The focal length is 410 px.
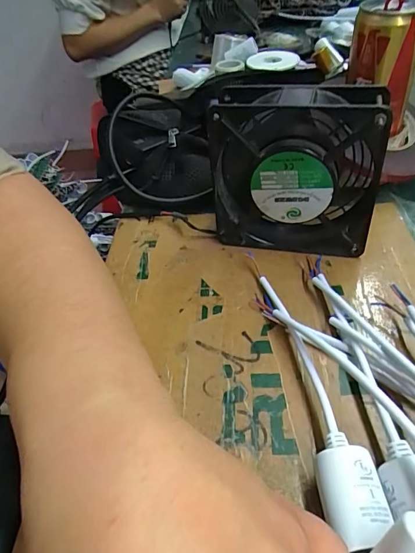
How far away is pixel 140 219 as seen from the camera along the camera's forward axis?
0.395 m

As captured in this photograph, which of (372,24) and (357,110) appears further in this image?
(372,24)

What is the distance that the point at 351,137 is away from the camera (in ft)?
0.887

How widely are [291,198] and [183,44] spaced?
725 mm

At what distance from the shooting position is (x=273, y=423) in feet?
0.768

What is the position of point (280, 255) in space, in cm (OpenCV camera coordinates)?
(6.1, -1.8, 34.2)

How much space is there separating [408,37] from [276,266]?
0.209 m

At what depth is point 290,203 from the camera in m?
0.310

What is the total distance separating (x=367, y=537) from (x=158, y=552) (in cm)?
10.3

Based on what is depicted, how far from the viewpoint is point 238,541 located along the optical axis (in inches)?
4.56

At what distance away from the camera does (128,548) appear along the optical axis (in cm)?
10.9

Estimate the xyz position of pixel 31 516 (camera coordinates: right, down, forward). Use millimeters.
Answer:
(-53, 71, 121)

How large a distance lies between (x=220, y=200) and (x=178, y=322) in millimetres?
105

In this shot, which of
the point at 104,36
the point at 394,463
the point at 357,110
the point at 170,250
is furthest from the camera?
the point at 104,36

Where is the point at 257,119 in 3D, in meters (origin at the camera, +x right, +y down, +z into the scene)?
(0.039, -0.121, 0.313)

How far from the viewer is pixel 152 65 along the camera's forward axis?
1.089 metres

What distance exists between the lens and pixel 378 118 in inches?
9.76

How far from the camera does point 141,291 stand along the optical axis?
324 millimetres

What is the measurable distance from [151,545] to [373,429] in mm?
161

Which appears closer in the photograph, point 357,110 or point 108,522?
point 108,522

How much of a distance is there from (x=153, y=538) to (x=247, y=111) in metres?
0.250

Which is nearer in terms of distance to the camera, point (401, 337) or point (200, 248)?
point (401, 337)

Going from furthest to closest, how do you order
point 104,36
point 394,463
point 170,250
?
1. point 104,36
2. point 170,250
3. point 394,463
